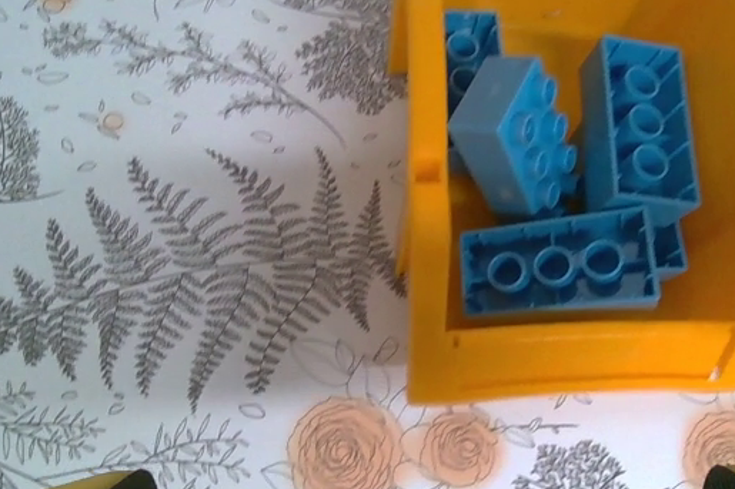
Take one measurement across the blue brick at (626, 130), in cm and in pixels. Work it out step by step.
Actual size ~ 3.6 cm
Endpoints: (584, 132), (691, 128)
Size in the image = sqrt((691 - 584)**2 + (132 - 128)**2) = 107 px
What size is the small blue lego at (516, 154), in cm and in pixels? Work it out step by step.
Actual size ~ 5.5 cm
Endpoints: (488, 58), (534, 215)
Size in the image = sqrt((534 - 488)**2 + (215 - 58)**2) = 164 px
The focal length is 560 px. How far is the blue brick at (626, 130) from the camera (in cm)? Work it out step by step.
Depth = focal length * actual size / size in the image = 560 * 3.6 / 107 = 18.8 cm
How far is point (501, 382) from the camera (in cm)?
17.6
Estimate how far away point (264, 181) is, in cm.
22.2
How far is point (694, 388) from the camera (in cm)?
18.6
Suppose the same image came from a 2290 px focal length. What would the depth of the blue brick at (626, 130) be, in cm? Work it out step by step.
Depth = focal length * actual size / size in the image = 2290 * 3.6 / 107 = 77.0 cm
